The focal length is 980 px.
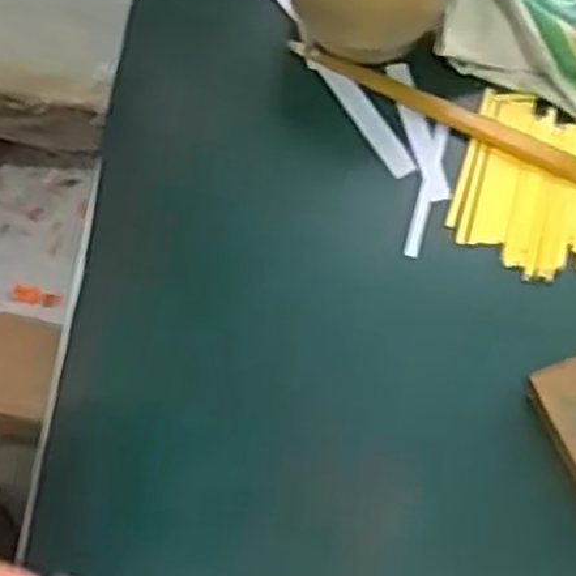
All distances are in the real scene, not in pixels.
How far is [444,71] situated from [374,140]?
0.07 meters

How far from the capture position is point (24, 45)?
1064 mm

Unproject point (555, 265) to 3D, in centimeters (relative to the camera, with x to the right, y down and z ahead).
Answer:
(15.5, -1.3, 55.5)

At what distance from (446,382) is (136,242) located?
19.4 centimetres

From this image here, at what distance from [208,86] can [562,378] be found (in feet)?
0.94

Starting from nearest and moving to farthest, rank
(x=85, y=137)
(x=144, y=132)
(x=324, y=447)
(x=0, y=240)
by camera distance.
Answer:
(x=324, y=447) → (x=144, y=132) → (x=85, y=137) → (x=0, y=240)

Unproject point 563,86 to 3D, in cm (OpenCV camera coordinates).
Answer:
(17.5, -12.8, 60.7)

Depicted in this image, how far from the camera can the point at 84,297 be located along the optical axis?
55.4cm

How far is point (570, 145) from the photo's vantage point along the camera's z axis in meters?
0.59

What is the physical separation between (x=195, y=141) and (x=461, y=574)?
0.30 metres

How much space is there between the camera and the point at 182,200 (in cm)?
58.1

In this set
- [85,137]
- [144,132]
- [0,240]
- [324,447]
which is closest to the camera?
[324,447]

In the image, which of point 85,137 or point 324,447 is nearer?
point 324,447

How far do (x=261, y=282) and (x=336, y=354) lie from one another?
0.06 m

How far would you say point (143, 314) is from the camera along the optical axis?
55.2 cm

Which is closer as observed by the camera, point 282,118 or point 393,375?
point 393,375

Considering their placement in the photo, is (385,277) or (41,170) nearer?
(385,277)

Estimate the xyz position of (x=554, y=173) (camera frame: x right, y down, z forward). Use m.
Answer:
(0.162, -0.070, 0.583)

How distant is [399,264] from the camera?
0.56 meters

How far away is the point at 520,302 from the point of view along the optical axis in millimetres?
546

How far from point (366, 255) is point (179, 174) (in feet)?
0.40

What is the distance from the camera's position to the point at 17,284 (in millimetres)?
1177

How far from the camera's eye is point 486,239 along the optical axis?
1.852 feet
